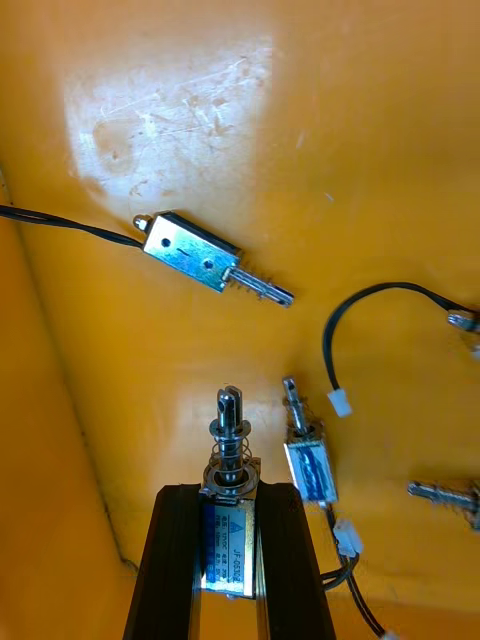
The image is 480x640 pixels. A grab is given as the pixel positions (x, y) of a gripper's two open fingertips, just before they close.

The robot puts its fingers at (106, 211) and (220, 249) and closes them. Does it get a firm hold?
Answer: No

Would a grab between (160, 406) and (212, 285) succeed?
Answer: No

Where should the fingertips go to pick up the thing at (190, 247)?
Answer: [[197, 298], [240, 207]]

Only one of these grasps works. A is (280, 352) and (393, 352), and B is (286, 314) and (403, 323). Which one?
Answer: A

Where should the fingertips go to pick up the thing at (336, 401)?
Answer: [[293, 351], [374, 351]]

